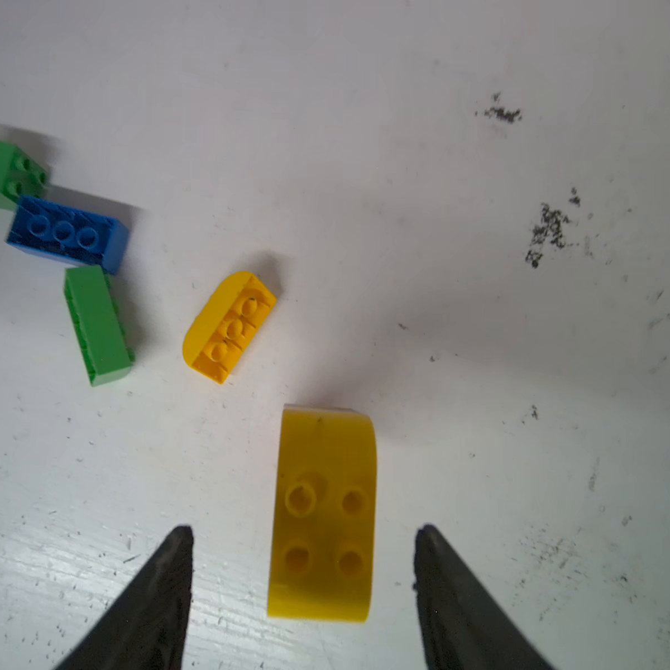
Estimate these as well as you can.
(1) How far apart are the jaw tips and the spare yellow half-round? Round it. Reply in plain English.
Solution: The separation between the fingertips and the spare yellow half-round measures 16 centimeters.
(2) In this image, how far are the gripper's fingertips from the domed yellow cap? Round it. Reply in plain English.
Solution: From the fingertips, the distance to the domed yellow cap comes to 2 centimeters.
